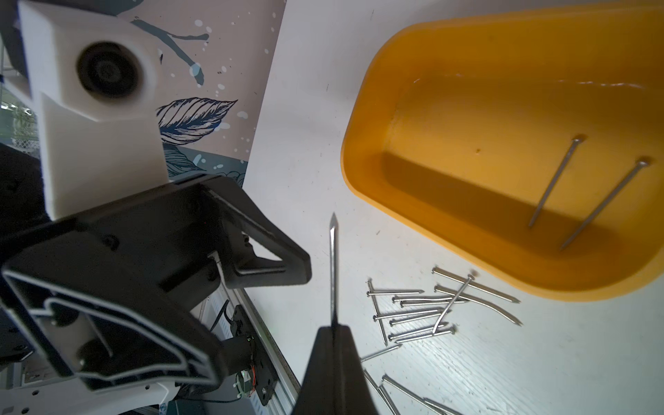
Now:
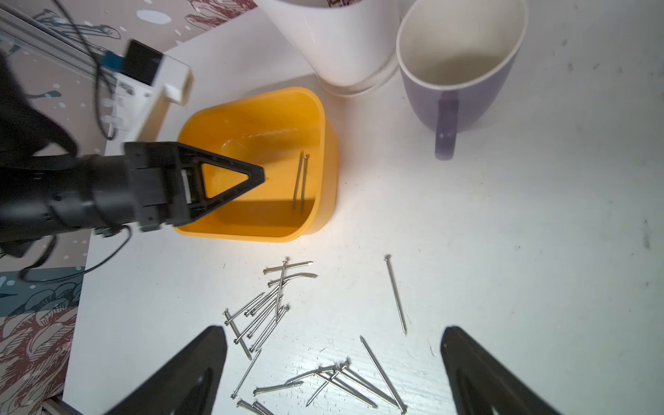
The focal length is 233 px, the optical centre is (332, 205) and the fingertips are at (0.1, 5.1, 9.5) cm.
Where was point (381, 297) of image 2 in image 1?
out of view
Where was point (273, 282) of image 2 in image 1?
[442, 289]
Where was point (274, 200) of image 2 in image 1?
[484, 187]
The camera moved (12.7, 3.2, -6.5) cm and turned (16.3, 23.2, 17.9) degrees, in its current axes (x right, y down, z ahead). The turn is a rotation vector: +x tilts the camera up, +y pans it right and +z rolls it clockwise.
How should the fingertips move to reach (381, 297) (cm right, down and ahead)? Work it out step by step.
Match in image 1: out of view, so can't triangulate
Depth by eye ≈ 25.9 cm
Right of the camera ≈ 5.5 cm
Down from the camera ≈ 9.5 cm
From the fingertips = (right, down, depth) - fingertips = (5.5, 9.5, 25.9) - (0.1, 5.1, 9.5) = (5.4, 4.4, 16.4) cm
Between the fingers? no
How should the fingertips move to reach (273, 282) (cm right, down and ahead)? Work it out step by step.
Match in image 1: (442, 289)
Lens distortion: small
Corrected for the turn = (442, 289) rotated by (-16.3, -23.2, -17.9) degrees = (378, 331)
Shift in x = 378 - 273 = 105 px
Pixels from centre = 378 - 332 = 46 px
Depth = (focal length * move right - pixels from centre * move ahead) / shift = (233 * 12.7 - 46 * (-6.5)) / 105 = (2959.1 - (-299)) / 105 = 3258.1 / 105 = 31.0 cm
Right of the camera ≈ -7.9 cm
Down from the camera ≈ 9.6 cm
From the fingertips = (right, down, depth) - fingertips = (-7.9, 9.6, 31.0) - (0.1, 5.1, 9.5) = (-8.0, 4.5, 21.5) cm
Between the fingers? no
